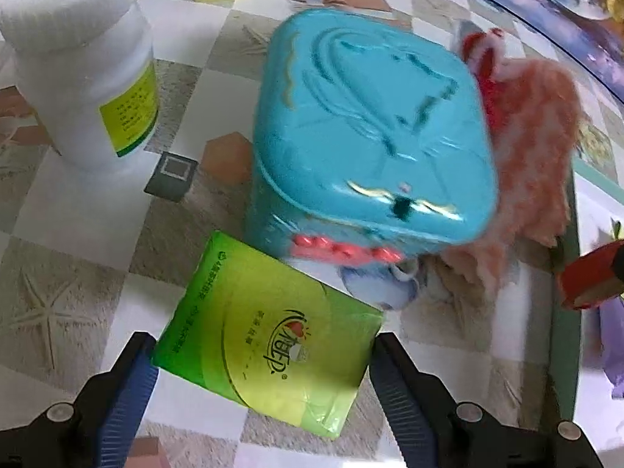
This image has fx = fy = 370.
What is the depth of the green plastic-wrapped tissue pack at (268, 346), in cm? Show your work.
True span ≈ 4.3 cm
Edges: (241, 403), (304, 274)
Span in pixels = sqrt((304 - 241)^2 + (403 - 274)^2) = 144 px
Depth = focal length * true span / span in pixels = 370 * 4.3 / 144 = 11.0 cm
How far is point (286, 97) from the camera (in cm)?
9.9
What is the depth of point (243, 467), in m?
0.145
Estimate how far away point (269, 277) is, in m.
0.112
